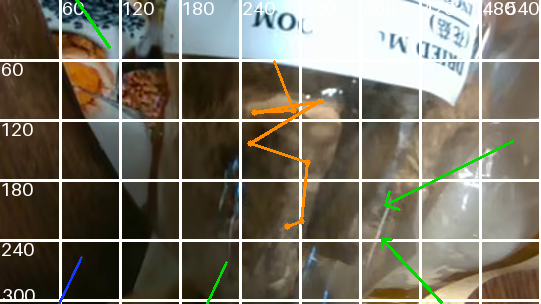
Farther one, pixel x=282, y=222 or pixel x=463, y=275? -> Ranking pixel x=282, y=222 and pixel x=463, y=275 by depth, the farther comes out as pixel x=463, y=275.
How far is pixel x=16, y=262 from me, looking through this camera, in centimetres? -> Along the camera's viewing axis, pixel x=16, y=262 is 12.0 cm out.
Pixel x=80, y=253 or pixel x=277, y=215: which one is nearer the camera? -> Out of pixel x=80, y=253 and pixel x=277, y=215, closest to the camera is pixel x=277, y=215.
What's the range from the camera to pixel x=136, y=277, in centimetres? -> The camera's distance to pixel x=136, y=277 comes out to 12.2 cm.
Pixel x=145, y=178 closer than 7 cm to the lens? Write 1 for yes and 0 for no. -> 0
